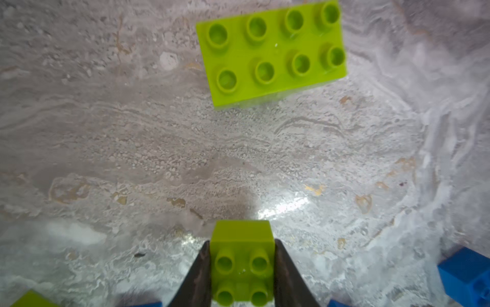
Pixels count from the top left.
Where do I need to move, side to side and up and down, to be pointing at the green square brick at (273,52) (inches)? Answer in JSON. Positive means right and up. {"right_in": 0.5, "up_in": 3.5}
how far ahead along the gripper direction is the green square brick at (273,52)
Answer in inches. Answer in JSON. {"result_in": 0.8}
